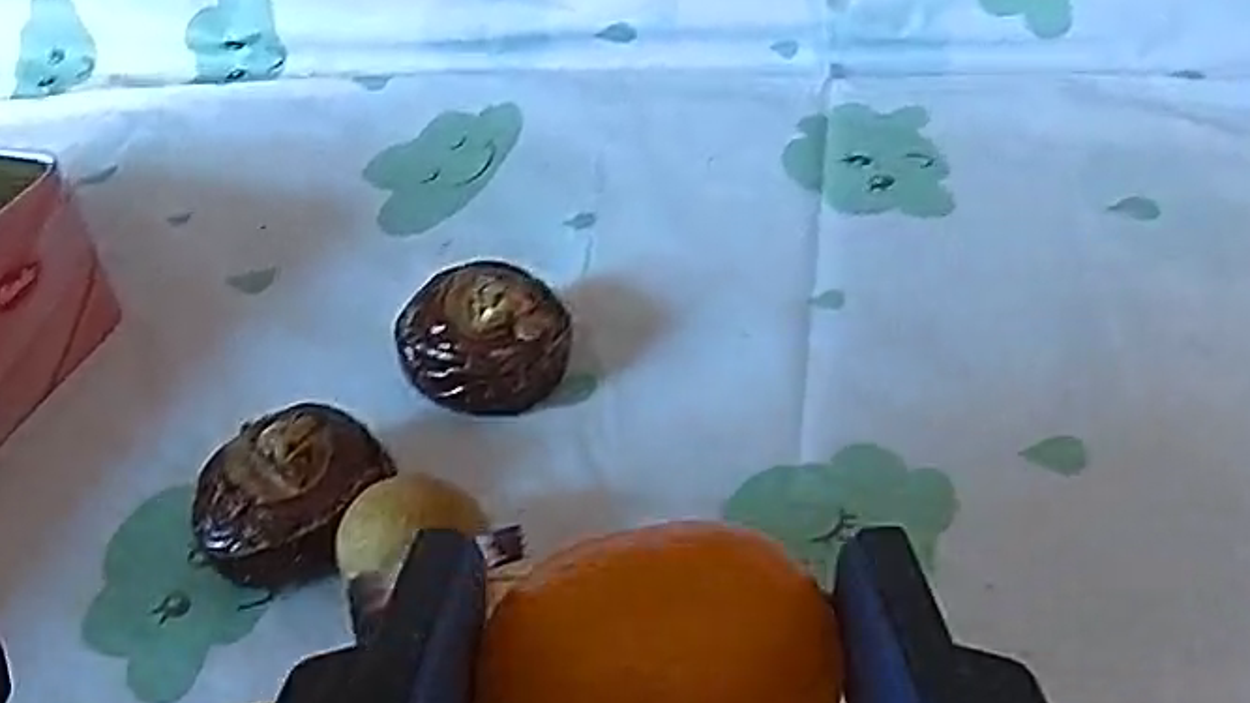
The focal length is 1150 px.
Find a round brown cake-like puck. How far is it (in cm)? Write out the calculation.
Position in the image: (486, 344)
Opposite edges: (395, 326), (570, 348)
Size in the image = sqrt((570 - 395)**2 + (348 - 326)**2) = 176 px
Real size ~ 3.8 cm
Depth = focal length * real size / size in the image = 1150 * 3.8 / 176 = 24.8 cm
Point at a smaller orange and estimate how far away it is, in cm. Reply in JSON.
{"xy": [662, 673], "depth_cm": 10.5}
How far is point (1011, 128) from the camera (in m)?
0.324
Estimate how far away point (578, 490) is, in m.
0.224
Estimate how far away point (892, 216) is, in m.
0.293
